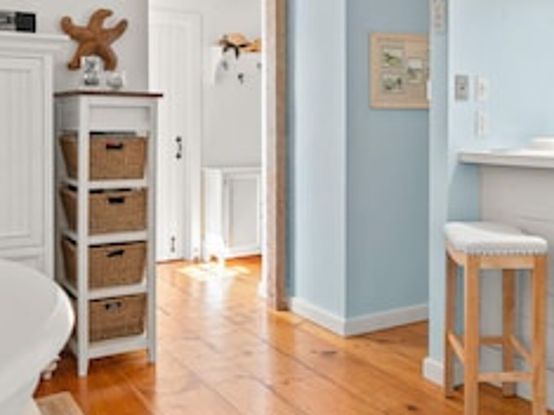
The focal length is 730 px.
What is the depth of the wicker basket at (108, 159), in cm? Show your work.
Edge pixels: (59, 156), (148, 156)
Physical size ≈ 39.8 cm
Size in pixels = 148 − 59 = 89 px
Depth = focal length × physical size / size in pixels = 730 × 39.8 / 89 = 326.4 cm
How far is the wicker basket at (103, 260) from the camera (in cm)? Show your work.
Edge pixels: (61, 260), (147, 264)
Physical size ≈ 38.8 cm
Size in pixels = √((147 − 61)² + (264 − 260)²) = 86 px
Depth = focal length × physical size / size in pixels = 730 × 38.8 / 86 = 329.3 cm
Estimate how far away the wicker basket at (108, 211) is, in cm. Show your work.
Edge pixels: (61, 210), (148, 211)
Physical size ≈ 39.3 cm
Size in pixels = √((148 − 61)² + (211 − 210)²) = 87 px
Depth = focal length × physical size / size in pixels = 730 × 39.3 / 87 = 329.8 cm
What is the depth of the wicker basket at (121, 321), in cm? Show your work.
Edge pixels: (88, 318), (146, 318)
Physical size ≈ 26.2 cm
Size in pixels = 146 − 88 = 58 px
Depth = focal length × physical size / size in pixels = 730 × 26.2 / 58 = 329.8 cm
